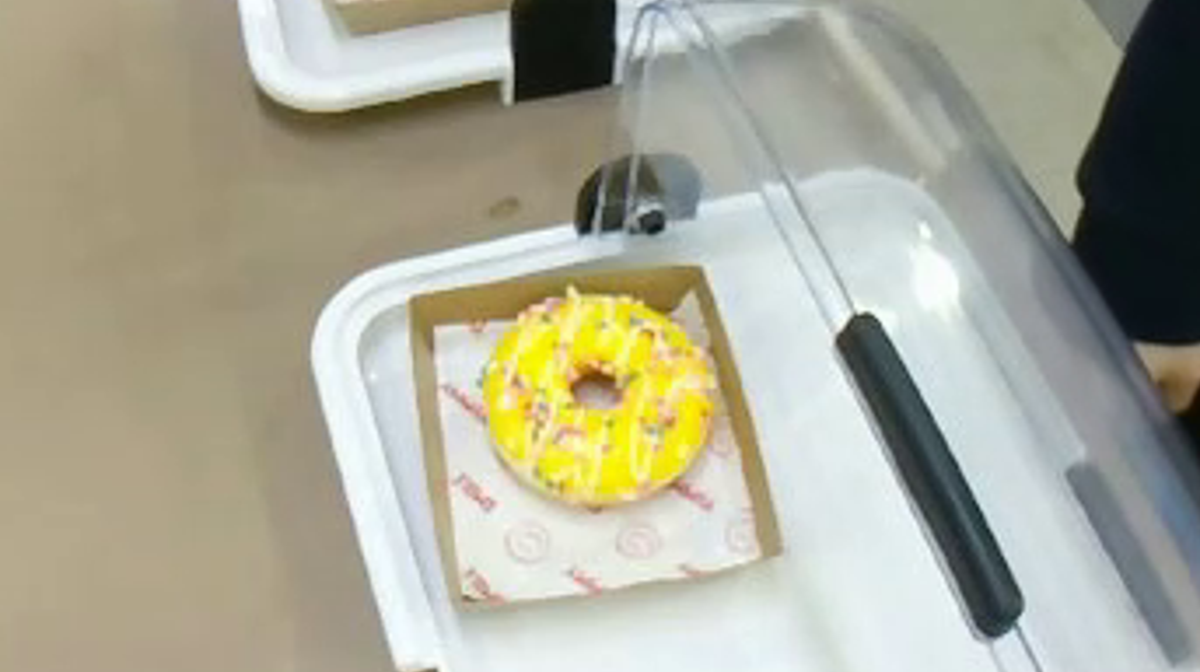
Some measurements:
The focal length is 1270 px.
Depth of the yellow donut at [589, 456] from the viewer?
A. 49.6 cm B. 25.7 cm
A. 49.6 cm

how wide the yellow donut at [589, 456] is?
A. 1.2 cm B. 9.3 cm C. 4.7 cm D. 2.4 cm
B. 9.3 cm

